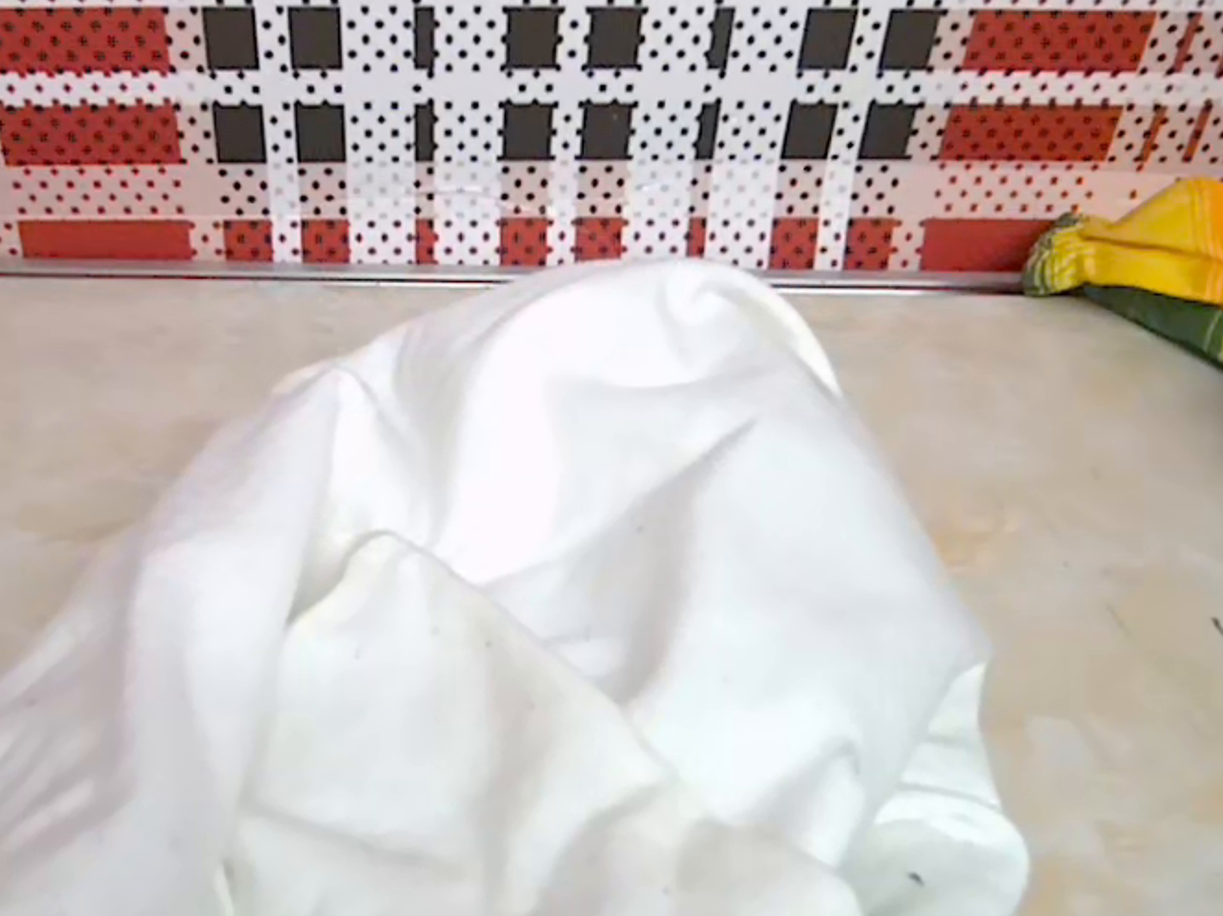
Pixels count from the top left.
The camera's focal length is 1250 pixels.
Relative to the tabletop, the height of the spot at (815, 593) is 0.063 m.
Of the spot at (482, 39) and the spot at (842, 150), the spot at (482, 39) is higher.
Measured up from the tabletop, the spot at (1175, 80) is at 0.048 m.
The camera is 0.213 m above the tabletop.
